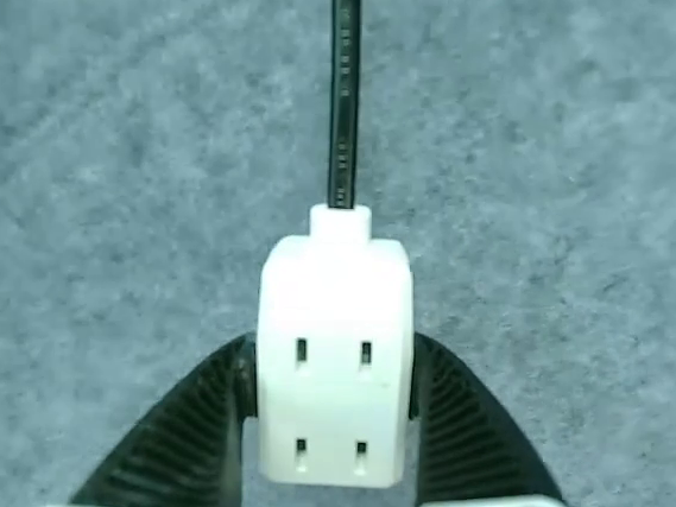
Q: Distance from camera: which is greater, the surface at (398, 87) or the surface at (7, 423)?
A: The surface at (7, 423).
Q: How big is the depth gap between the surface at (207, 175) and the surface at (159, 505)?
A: Approximately 67 mm.
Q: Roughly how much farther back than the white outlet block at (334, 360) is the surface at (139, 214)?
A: Approximately 39 mm.
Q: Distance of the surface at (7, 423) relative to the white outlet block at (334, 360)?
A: Approximately 123 mm.
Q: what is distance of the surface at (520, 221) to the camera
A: Approximately 150 mm.
